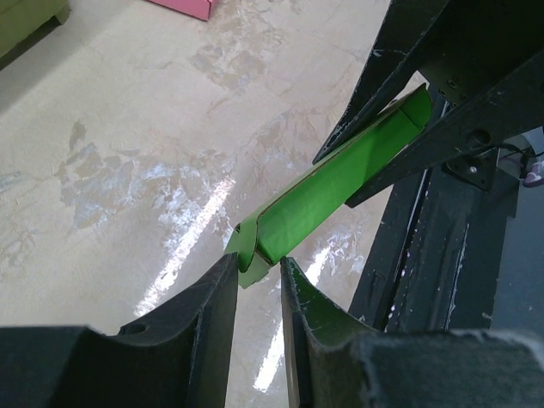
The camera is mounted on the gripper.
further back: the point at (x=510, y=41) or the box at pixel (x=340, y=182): The box at pixel (x=340, y=182).
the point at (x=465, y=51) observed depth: 14.0 cm.
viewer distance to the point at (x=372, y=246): 37.2 cm.
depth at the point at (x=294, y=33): 47.6 cm.
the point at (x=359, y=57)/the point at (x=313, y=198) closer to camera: The point at (x=313, y=198).
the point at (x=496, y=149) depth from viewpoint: 46.3 cm.
